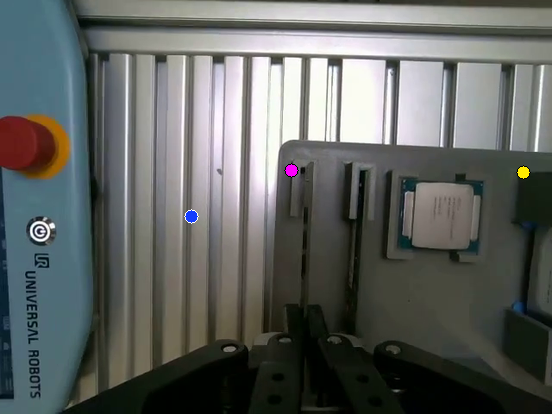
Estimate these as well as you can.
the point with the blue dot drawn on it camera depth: 241 mm
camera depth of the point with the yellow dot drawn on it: 226 mm
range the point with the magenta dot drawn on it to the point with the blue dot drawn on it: 79 mm
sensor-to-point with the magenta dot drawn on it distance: 223 mm
